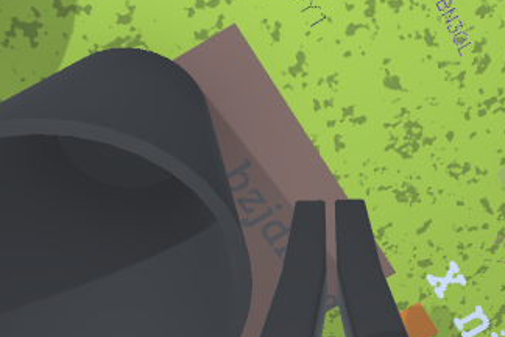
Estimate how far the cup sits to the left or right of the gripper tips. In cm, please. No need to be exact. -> left by 8
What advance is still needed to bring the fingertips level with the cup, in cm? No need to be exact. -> 3
